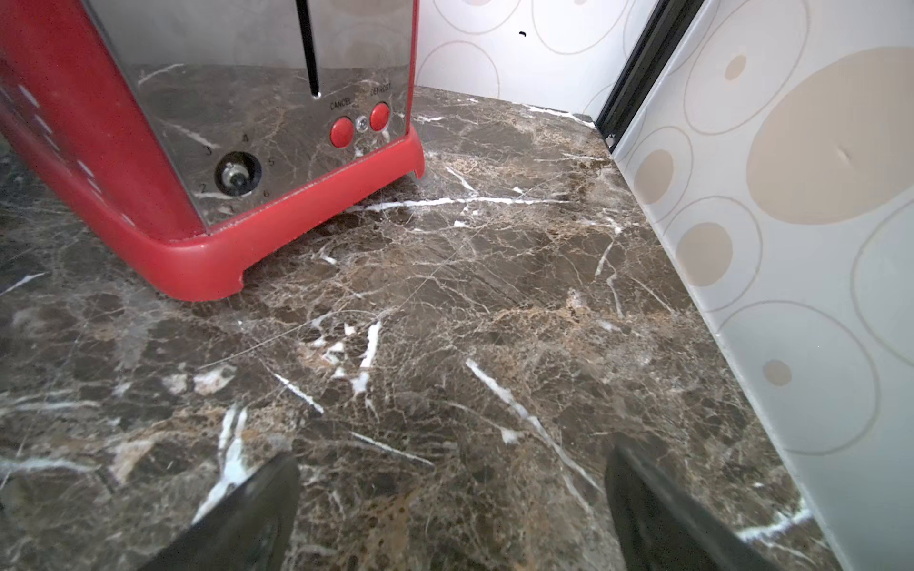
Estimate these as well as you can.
Relative to the hand, does the red toaster at (207, 122) fall on the left or right?
[A] left
[B] right
A

How far forward along the gripper's pointing direction does the red toaster at (207, 122) sit relative to the gripper's fingertips?
[A] 344 mm
[B] 200 mm
[C] 116 mm
[D] 67 mm
D

Up or down relative to the camera picture to get the arm pointing at the red toaster at (207, 122)?
[A] up
[B] down
A

